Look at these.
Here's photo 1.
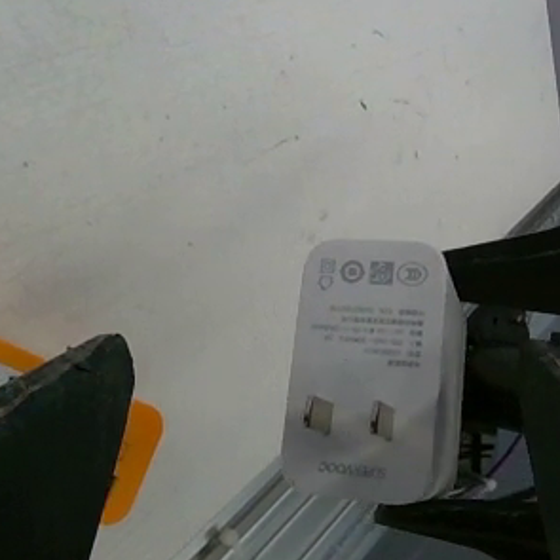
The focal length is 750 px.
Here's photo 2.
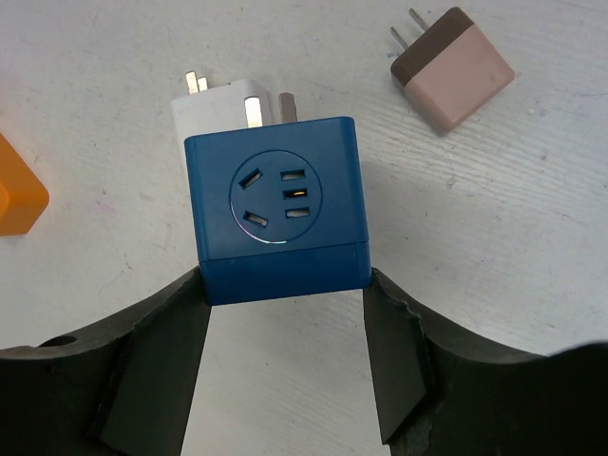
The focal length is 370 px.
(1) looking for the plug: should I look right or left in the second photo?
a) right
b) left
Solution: a
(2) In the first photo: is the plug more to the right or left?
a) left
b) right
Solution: b
